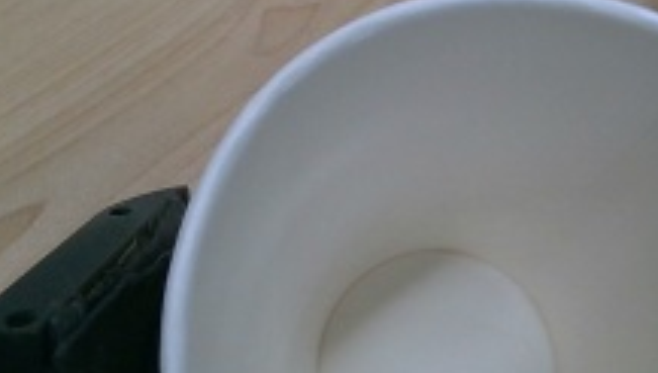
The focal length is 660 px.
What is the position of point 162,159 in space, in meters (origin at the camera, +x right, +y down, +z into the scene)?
(-0.039, -0.006, 0.164)

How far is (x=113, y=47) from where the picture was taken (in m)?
0.17

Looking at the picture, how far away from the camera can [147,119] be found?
16.7 cm

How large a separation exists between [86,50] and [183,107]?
2.9cm

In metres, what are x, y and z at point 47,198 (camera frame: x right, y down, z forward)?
(-0.065, 0.003, 0.161)

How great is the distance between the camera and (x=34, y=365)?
0.06 metres

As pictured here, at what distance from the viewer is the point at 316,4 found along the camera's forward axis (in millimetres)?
178

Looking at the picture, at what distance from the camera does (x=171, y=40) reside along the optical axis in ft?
0.57

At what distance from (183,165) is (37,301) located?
9.7cm

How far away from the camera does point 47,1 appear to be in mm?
178

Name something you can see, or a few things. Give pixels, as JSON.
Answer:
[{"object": "cup", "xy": [523, 304]}]

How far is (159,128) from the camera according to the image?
0.17 meters

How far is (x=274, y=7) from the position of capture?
178 millimetres
